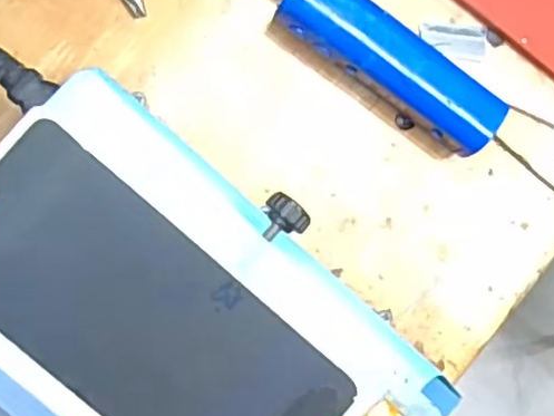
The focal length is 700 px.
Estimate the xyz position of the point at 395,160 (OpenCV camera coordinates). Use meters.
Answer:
(0.066, -0.027, 0.396)

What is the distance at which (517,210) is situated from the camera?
1.331 feet

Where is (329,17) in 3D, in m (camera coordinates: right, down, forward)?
(0.026, -0.096, 0.355)

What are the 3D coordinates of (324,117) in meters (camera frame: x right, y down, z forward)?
(0.026, -0.050, 0.391)

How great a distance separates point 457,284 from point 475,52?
0.428ft

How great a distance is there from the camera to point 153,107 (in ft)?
1.232

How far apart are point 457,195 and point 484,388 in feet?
2.796

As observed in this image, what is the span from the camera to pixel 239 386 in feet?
0.822

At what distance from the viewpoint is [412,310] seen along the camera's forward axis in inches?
15.69

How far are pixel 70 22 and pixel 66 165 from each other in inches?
6.13

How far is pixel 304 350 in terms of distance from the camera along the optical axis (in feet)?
0.833

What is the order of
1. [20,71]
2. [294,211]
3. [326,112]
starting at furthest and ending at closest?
[326,112]
[20,71]
[294,211]

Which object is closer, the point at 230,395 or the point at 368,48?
the point at 230,395

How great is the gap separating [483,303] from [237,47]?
0.200m

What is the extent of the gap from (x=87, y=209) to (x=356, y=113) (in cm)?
19.5

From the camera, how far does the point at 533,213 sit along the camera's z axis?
1.330 feet

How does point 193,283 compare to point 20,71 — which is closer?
point 193,283

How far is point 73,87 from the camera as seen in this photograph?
0.246 m

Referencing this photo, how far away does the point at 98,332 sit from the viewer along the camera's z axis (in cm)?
24.2

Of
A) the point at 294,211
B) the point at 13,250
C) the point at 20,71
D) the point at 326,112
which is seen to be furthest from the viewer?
the point at 326,112

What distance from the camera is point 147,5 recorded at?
0.370 m

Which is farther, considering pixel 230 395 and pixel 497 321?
pixel 497 321

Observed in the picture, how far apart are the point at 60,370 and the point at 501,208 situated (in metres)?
0.267
